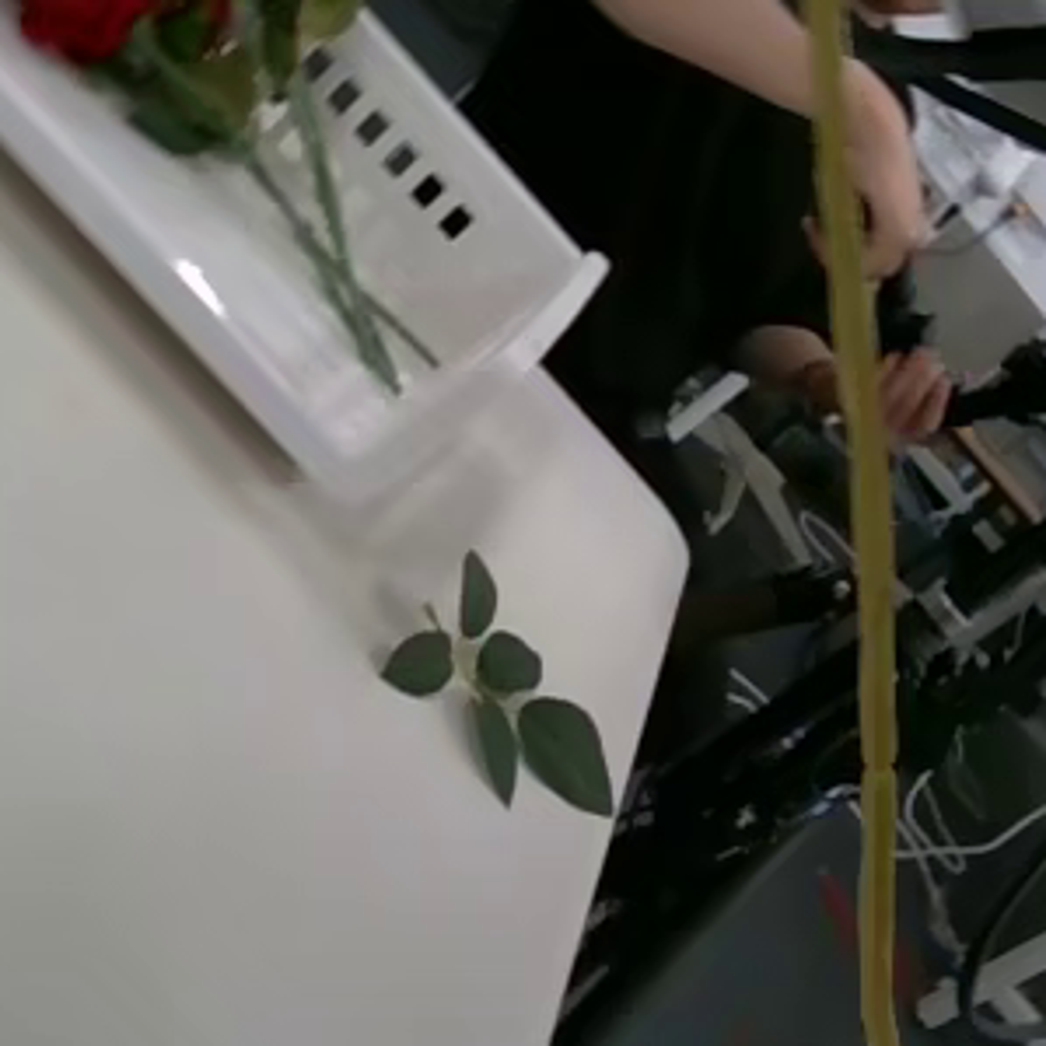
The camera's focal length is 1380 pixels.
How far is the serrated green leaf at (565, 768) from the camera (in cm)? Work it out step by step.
Real size ~ 4.9 cm
Opposite edges: (551, 702), (574, 804)
Apparent size = sqrt((574 - 551)**2 + (804 - 702)**2) = 105 px
Depth = focal length * real size / apparent size = 1380 * 4.9 / 105 = 64.4 cm
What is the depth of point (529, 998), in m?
0.530
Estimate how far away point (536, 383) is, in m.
0.962
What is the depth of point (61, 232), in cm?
62.6
